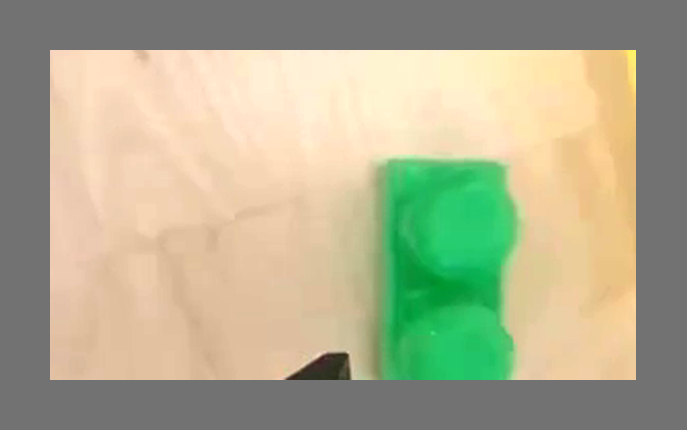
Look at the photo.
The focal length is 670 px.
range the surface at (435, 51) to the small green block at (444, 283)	2.4 in.
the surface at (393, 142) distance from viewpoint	6.9 in.
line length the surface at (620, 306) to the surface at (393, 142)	3.2 in.
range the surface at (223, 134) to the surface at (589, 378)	4.8 in.
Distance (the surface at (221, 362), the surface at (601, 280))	4.2 in.
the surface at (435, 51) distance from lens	6.9 in.
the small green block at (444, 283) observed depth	6.2 in.
